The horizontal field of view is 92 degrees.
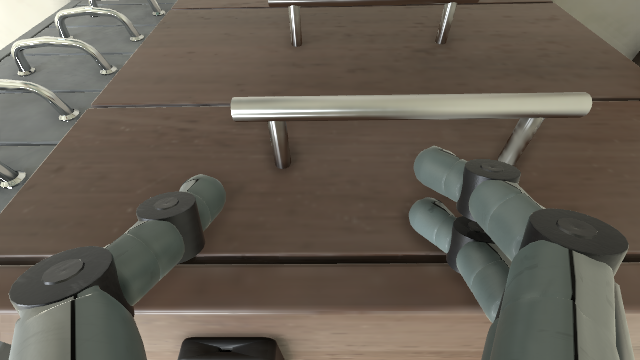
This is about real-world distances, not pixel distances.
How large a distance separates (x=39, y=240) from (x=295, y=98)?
0.140m

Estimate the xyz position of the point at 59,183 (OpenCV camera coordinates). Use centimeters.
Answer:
(-14.5, 0.2, 17.3)

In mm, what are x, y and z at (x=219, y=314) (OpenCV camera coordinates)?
(-41, 55, 127)

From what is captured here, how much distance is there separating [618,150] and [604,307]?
0.605 feet

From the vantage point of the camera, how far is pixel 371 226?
0.150 meters

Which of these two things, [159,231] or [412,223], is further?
[412,223]

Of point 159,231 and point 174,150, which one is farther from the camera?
point 174,150

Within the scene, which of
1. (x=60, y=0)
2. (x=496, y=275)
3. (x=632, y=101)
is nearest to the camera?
(x=496, y=275)

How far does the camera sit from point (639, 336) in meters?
0.148

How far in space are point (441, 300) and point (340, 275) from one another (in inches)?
1.66

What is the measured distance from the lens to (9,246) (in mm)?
147

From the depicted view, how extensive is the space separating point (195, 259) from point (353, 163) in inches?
3.80

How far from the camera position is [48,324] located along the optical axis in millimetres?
60

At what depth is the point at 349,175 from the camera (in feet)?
0.566

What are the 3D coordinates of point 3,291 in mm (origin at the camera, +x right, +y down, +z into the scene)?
(-135, 48, 132)

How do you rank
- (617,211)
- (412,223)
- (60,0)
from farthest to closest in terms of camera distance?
(60,0), (617,211), (412,223)

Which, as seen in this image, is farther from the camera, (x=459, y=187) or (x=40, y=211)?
(x=40, y=211)

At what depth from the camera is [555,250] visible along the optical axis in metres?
0.062

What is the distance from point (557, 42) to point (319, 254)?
0.951ft

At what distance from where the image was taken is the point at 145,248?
0.087 metres

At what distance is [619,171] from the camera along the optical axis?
171mm

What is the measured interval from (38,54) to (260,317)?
0.553 m

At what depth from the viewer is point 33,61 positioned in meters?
0.432
